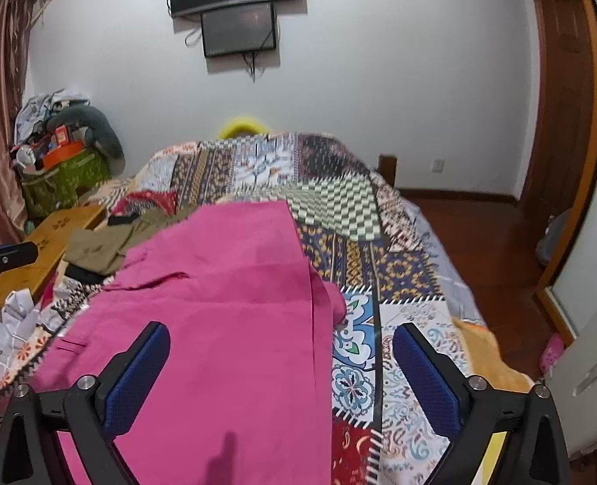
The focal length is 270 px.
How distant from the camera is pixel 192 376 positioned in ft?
0.64

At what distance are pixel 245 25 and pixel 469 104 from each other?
4.774 ft

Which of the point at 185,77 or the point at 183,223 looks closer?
the point at 183,223

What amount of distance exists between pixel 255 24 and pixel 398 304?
1.46 meters

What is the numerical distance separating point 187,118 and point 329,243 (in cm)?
141.6

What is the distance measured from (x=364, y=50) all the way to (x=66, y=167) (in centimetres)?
184.0

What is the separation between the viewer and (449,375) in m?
0.07

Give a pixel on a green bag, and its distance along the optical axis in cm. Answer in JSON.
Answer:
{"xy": [67, 181], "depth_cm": 109.9}

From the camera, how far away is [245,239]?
1.289 feet

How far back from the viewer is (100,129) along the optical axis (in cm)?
124.2

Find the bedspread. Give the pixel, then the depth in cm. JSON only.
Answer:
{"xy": [397, 268], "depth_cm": 41.6}

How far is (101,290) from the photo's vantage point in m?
0.28

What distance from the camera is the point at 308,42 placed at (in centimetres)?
118.4

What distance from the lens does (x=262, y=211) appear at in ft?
1.50

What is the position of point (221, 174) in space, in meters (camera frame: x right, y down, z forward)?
(-0.222, -0.200, 0.742)

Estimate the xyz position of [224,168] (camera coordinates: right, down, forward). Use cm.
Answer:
(-21.8, -22.1, 75.6)

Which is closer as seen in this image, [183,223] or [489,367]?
[489,367]

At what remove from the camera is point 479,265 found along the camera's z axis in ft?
3.97
